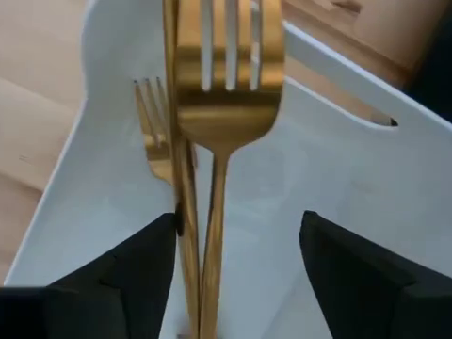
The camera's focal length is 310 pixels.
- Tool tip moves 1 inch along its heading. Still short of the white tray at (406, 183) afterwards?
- yes
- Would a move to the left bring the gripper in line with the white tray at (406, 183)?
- no
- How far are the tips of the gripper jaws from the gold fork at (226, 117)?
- approx. 4.3 centimeters
